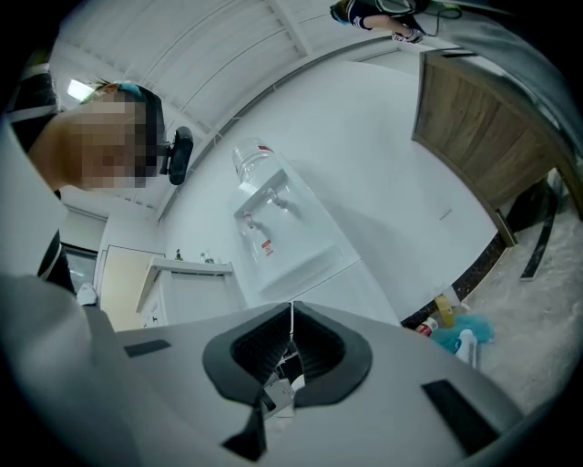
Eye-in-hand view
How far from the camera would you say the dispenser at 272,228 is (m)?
The depth is 0.408 m.

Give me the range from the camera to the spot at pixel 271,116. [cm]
120.3 cm or so.

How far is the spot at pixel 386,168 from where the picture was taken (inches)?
Close to 22.5 in.

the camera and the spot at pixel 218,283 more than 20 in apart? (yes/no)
yes

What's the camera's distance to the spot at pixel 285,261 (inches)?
It's roughly 14.2 in from the lens.

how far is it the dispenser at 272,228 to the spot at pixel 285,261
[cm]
Close to 10.9 cm.

